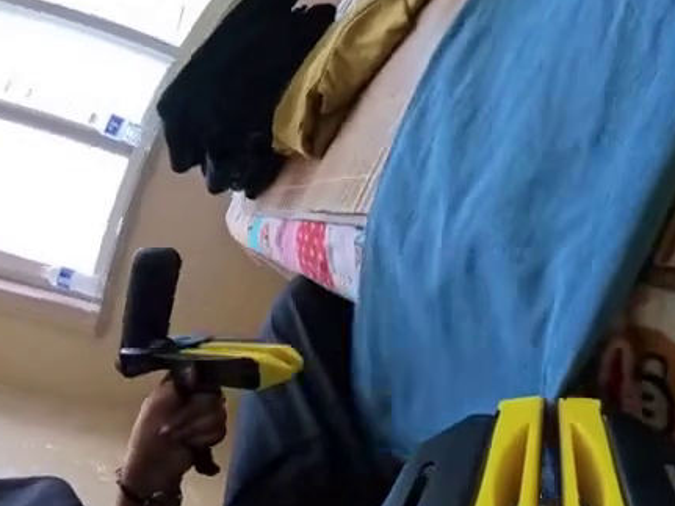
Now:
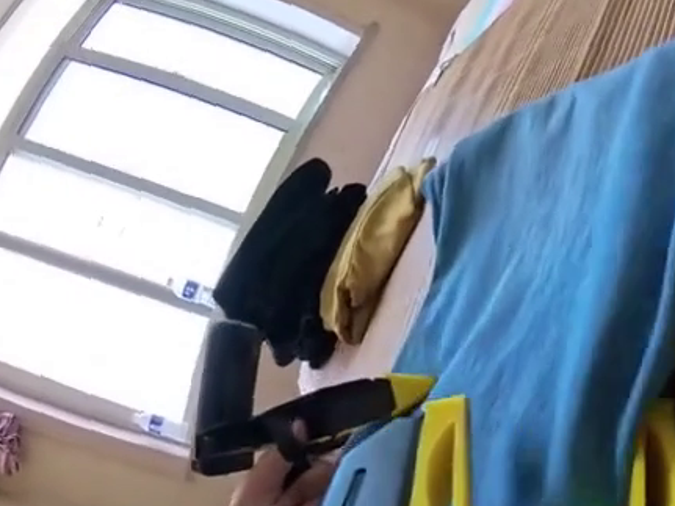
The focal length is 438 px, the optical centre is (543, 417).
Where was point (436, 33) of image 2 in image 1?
out of view
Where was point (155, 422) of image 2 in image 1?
[65, 275]
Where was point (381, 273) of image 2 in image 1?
[358, 82]
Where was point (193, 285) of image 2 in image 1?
[117, 120]
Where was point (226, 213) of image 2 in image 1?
[162, 46]
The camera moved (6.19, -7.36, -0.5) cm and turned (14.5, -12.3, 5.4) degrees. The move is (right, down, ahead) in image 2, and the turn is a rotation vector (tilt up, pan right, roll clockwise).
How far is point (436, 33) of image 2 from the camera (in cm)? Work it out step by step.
Match in image 1: out of view, so can't triangulate
Depth ≈ 130.6 cm
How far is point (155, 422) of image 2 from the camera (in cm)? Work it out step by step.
Match in image 1: (65, 275)
Lens distortion: too large to triangulate
Depth ≈ 112.6 cm
